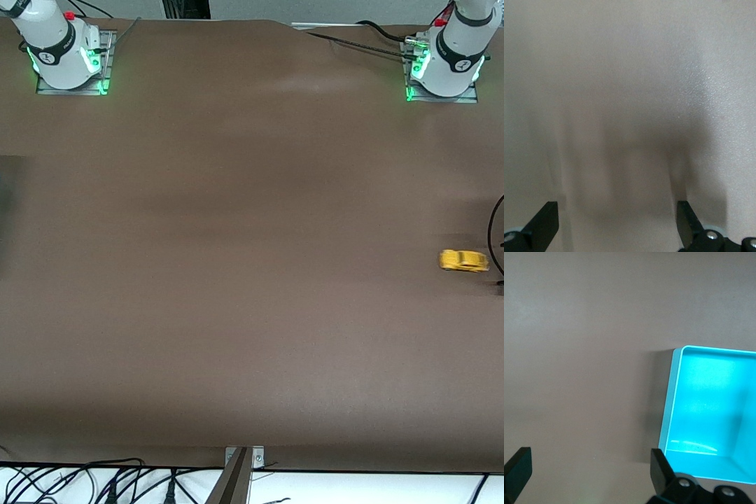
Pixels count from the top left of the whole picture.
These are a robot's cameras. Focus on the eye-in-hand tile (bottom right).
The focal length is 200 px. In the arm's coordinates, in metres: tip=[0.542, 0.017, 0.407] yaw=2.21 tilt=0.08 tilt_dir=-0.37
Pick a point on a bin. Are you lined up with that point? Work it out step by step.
Bin: pixel (671, 403)
Spot straight below the gripper: (611, 376)
Error right in the image ≈ 0.148 m
Error up in the image ≈ -0.058 m
Image right, in the arm's axes = (cos(yaw), sin(yaw)) = (cos(2.21), sin(2.21)) = (-0.597, 0.803)
Image up, in the arm's axes = (-sin(yaw), cos(yaw)) = (-0.803, -0.597)
Move = error right × image right + error up × image up = 0.148 × (-0.597, 0.803) + (-0.058) × (-0.803, -0.597) = (-0.042, 0.153) m
New position = tip + move = (0.542, 0.017) + (-0.042, 0.153) = (0.500, 0.170) m
Distance to move = √((-0.042)² + 0.153²) = 0.159 m
Lined up (within 0.02 m)? 0.159 ≥ 0.02, so no
